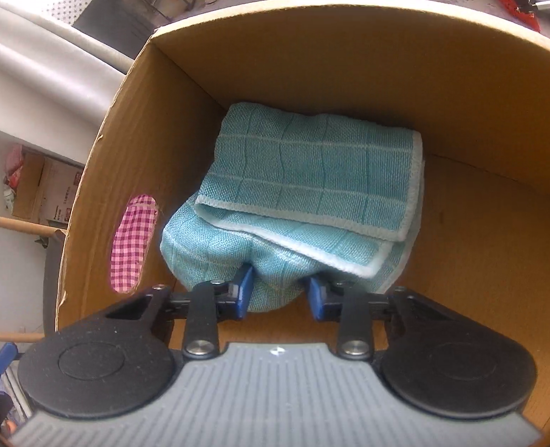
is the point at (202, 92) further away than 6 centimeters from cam Yes.
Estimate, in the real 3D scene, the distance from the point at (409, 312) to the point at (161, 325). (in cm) Around 8.3 centimeters.
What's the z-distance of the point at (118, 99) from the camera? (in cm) Around 8.8 centimeters.
